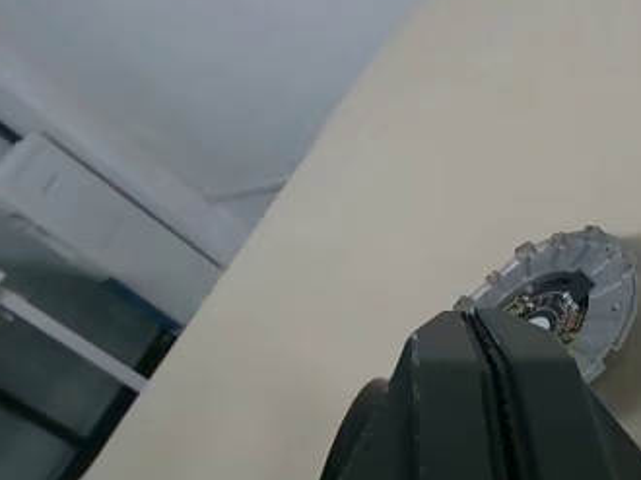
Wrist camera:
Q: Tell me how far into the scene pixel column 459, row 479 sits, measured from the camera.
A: 0.063 m.
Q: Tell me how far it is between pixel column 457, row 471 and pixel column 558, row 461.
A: 0.009 m.
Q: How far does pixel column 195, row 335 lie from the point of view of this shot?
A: 0.635 m.
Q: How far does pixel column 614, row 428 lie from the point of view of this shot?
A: 0.070 m.
